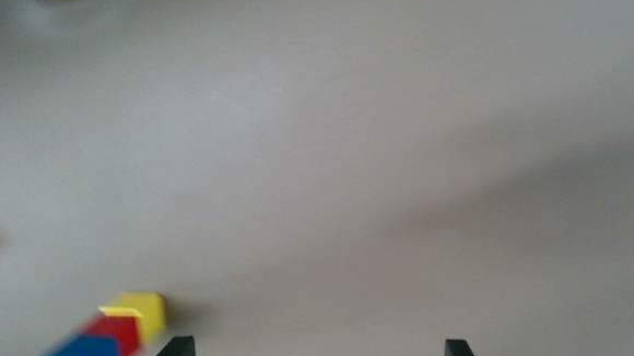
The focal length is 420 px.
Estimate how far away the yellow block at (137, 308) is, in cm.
57.0
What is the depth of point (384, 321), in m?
0.53
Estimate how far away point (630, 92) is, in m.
0.45
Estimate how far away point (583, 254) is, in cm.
49.0
